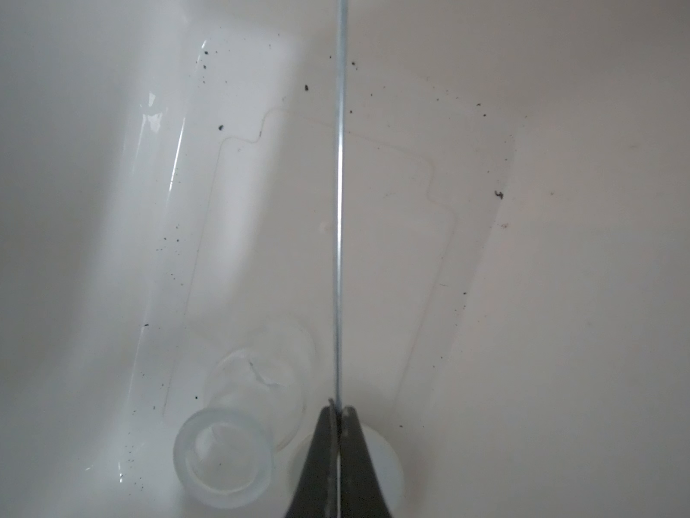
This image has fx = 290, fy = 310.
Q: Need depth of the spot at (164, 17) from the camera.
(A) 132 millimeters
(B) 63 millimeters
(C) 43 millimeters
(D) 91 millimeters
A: A
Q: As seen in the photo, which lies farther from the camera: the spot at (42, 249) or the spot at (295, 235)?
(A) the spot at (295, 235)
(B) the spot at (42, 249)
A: A
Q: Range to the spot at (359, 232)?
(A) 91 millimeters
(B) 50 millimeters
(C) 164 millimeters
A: C
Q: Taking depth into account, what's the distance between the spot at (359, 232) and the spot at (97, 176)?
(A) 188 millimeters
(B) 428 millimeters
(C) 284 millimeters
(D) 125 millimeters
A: D
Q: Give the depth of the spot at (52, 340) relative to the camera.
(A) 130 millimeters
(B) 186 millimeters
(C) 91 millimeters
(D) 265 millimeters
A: A
